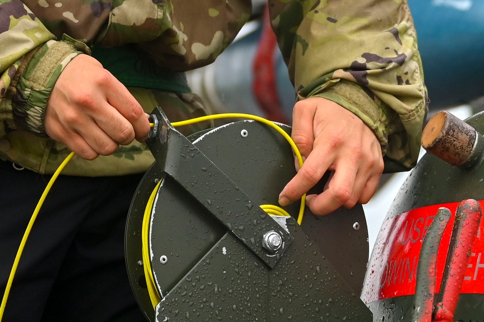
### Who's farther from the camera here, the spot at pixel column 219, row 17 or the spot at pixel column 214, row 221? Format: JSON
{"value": "spot at pixel column 219, row 17"}

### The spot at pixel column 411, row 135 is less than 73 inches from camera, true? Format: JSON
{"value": true}

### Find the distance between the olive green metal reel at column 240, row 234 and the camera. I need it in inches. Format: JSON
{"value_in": 28.5}

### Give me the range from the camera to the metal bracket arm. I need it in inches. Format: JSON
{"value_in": 28.8}

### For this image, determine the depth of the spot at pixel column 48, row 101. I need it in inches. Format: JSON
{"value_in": 28.2}

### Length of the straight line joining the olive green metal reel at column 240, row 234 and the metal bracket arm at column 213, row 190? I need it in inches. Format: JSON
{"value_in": 1.7}

